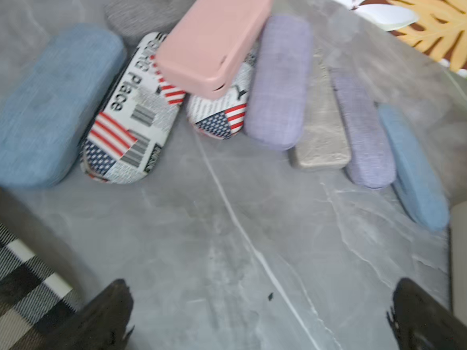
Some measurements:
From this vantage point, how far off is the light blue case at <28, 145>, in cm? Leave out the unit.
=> 20.0
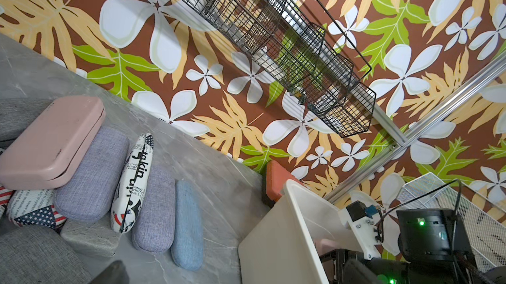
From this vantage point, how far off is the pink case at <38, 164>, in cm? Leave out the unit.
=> 23.9
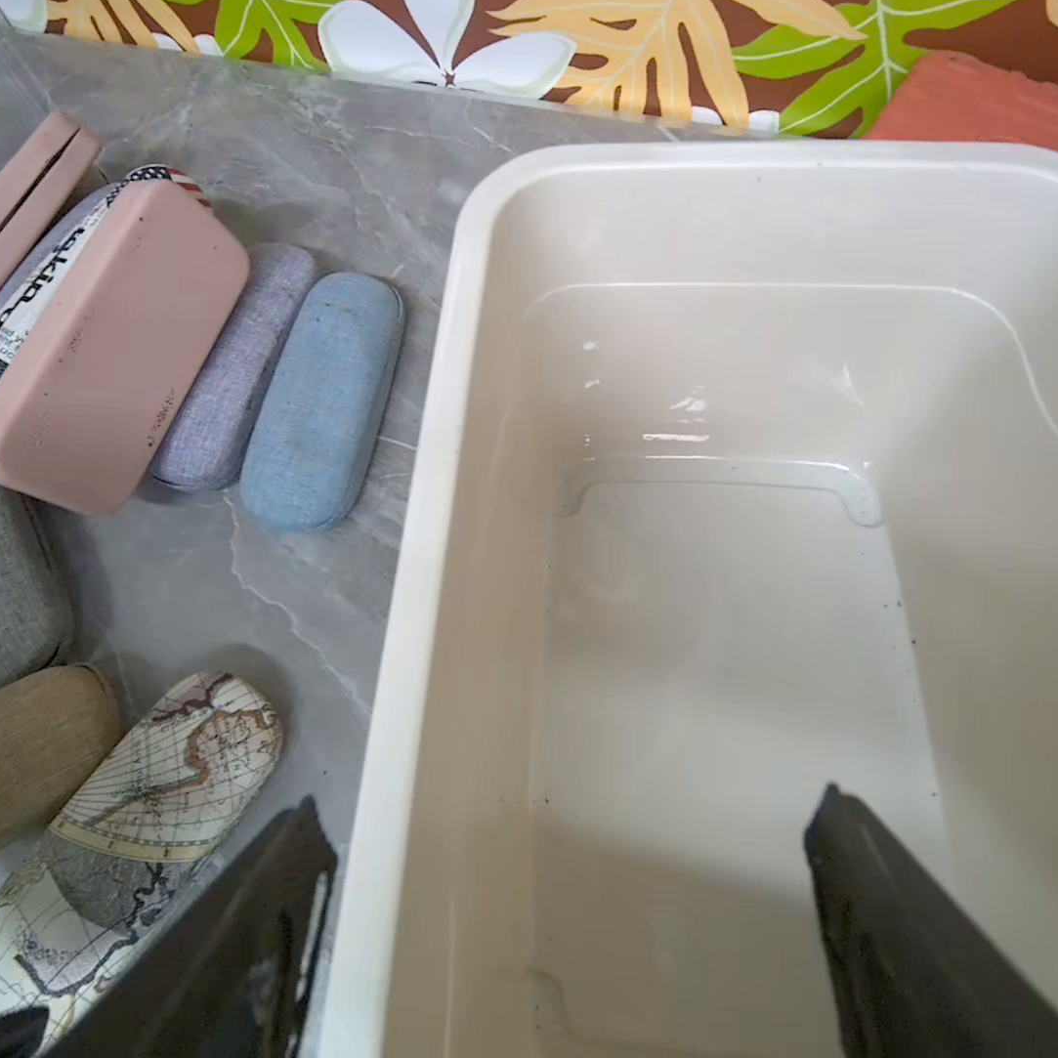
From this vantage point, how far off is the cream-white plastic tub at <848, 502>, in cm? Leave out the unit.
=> 35.6
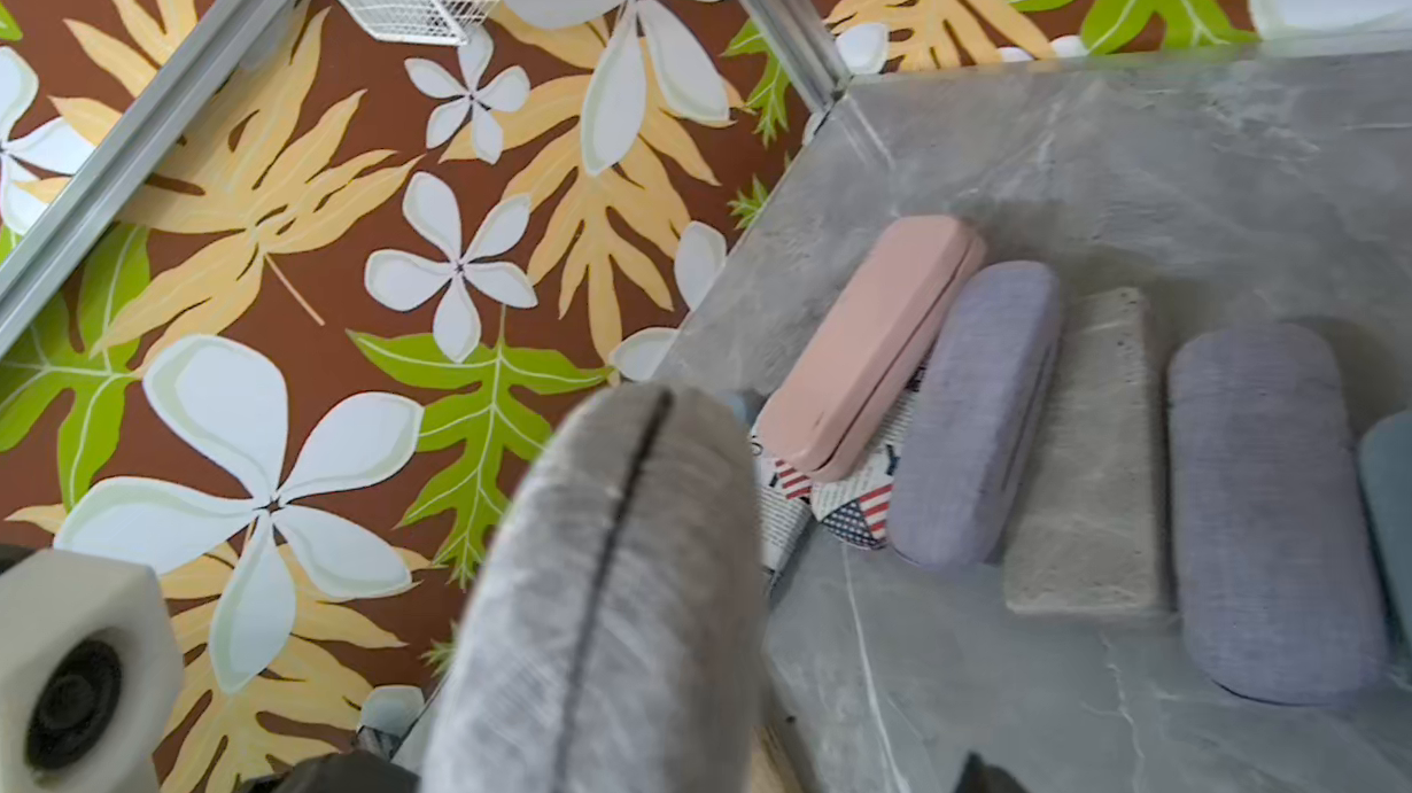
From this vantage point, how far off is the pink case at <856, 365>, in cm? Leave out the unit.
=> 43.7
